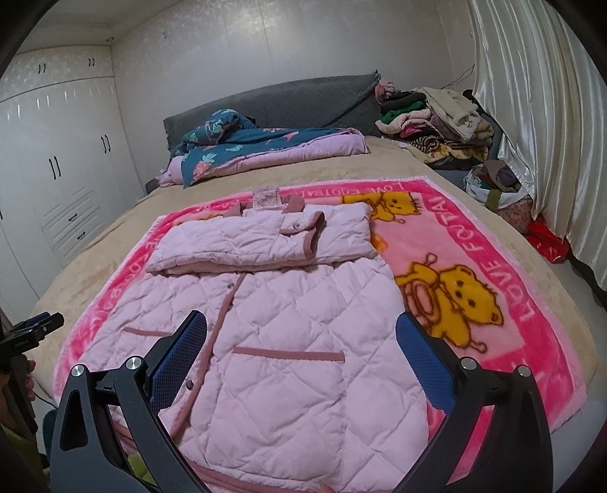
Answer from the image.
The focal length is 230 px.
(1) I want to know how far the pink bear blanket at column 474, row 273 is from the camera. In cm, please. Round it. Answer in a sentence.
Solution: In camera coordinates, the pink bear blanket at column 474, row 273 has a depth of 34 cm.
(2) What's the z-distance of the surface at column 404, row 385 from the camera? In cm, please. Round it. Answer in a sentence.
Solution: The z-distance from the camera to the surface at column 404, row 385 is 21 cm.
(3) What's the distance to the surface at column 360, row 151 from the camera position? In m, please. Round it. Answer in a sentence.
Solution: Along the camera's viewing axis, the surface at column 360, row 151 is 1.28 m out.
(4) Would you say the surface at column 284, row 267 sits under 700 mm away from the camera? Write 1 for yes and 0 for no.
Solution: 1
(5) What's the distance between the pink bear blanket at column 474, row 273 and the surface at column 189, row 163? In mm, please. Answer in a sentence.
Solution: The 3D distance between the pink bear blanket at column 474, row 273 and the surface at column 189, row 163 comes to 1674 mm.
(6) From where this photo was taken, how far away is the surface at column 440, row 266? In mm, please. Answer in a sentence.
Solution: The camera sees the surface at column 440, row 266 at a depth of 373 mm.
